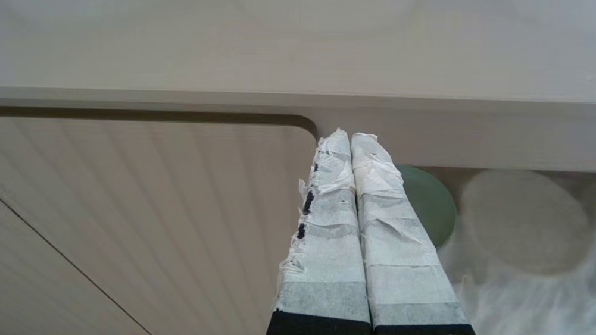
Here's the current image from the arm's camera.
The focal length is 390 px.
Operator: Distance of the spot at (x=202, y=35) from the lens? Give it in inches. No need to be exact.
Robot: Roughly 15 inches.
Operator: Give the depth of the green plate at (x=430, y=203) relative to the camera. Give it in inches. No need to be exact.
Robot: Roughly 30 inches.
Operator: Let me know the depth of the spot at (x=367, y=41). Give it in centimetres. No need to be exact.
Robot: Roughly 37 centimetres.
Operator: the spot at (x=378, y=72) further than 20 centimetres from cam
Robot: Yep.
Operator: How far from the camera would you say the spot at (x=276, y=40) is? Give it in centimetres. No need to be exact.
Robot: Roughly 38 centimetres.
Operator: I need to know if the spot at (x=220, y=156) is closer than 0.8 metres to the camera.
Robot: Yep.
